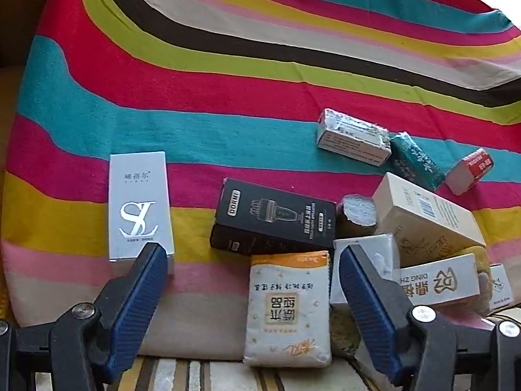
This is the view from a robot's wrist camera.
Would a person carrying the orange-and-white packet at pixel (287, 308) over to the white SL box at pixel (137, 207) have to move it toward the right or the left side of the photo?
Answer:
Left.
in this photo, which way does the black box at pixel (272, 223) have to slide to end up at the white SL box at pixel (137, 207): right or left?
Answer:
Left.
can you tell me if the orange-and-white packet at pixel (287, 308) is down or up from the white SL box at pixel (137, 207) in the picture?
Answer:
Down.
